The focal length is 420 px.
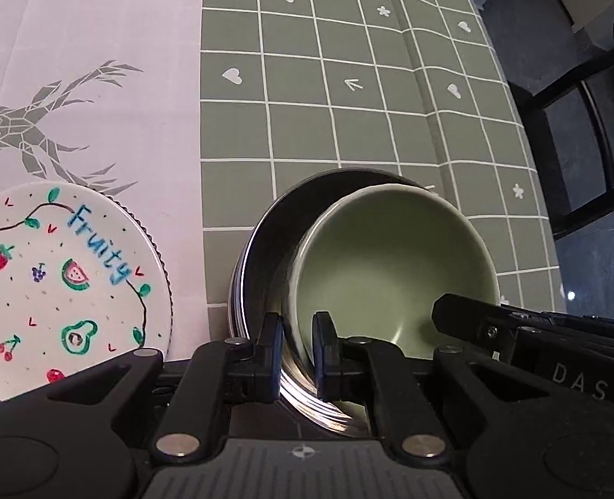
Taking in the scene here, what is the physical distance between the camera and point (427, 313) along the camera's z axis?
7.62 inches

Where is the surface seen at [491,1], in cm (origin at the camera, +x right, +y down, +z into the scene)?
(89.3, -116.6, 160.2)

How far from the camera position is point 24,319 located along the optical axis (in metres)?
0.192

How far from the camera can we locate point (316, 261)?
18.0 centimetres

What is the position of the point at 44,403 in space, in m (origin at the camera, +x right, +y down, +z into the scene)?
(-0.050, 0.030, 0.065)

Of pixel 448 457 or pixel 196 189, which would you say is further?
pixel 196 189

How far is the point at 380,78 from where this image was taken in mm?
330

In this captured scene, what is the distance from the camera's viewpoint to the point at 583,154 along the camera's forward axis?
61.54 inches

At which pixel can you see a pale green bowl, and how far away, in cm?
(389, 264), 19.3 cm

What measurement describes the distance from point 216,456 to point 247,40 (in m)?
0.312

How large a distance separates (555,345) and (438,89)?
0.967 feet

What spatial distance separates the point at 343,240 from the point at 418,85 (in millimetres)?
229

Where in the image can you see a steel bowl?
(266, 253)

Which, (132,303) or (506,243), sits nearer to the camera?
(132,303)

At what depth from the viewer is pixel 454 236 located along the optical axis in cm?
17.9

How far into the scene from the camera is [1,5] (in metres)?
0.238

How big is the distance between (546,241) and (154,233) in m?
0.334

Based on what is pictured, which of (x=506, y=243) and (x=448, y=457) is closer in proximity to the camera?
(x=448, y=457)

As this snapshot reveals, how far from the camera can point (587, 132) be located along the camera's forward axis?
5.320 ft
